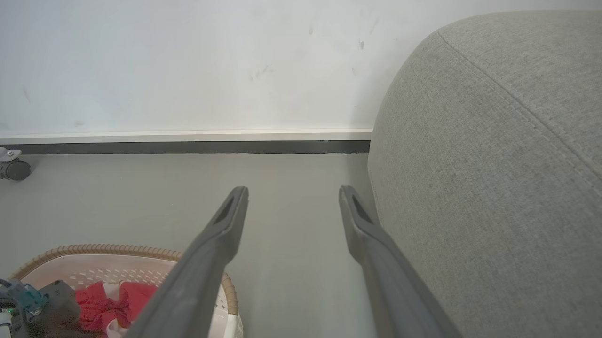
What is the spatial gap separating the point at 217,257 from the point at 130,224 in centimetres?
52.2

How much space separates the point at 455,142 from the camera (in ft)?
0.58

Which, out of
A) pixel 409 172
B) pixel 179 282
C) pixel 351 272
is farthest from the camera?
pixel 351 272

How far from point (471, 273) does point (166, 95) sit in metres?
0.58

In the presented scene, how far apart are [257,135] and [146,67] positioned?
0.26m

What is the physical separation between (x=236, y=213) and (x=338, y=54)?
408 mm

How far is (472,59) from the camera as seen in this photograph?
0.615 ft

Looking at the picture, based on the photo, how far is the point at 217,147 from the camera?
1.876ft

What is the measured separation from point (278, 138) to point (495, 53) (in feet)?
1.34

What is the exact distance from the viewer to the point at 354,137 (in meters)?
0.51

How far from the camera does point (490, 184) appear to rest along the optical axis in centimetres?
14.3

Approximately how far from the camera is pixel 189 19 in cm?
37.4

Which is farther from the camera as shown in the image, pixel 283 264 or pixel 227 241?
pixel 283 264

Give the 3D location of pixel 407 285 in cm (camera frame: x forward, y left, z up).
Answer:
(6.2, -2.9, -2.7)

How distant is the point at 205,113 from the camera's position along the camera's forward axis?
0.51m

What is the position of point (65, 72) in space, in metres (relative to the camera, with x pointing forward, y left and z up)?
(0.450, 0.499, 0.246)

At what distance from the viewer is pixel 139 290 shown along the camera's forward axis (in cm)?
30.5

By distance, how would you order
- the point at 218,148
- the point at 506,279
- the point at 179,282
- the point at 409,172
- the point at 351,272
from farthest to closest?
1. the point at 218,148
2. the point at 351,272
3. the point at 409,172
4. the point at 506,279
5. the point at 179,282

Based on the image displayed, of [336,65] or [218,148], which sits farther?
[218,148]

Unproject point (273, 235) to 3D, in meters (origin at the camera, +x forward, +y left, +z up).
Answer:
(0.444, 0.056, -0.092)

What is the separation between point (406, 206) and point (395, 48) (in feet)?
1.01

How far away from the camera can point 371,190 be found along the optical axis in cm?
49.0

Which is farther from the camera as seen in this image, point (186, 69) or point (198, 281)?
point (186, 69)
